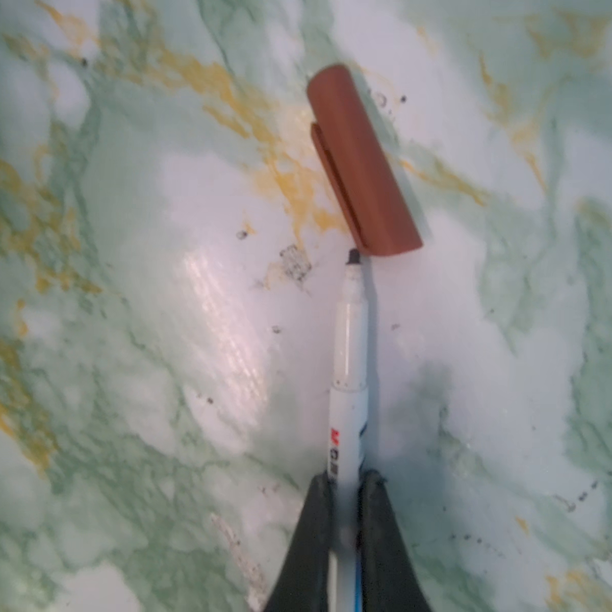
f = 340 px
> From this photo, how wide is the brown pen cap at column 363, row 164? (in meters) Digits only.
0.014
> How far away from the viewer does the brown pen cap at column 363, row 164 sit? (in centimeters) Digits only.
7.8
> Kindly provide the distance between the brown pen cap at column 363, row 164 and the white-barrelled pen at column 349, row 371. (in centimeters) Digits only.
4.8
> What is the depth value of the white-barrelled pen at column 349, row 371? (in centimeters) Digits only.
8.8
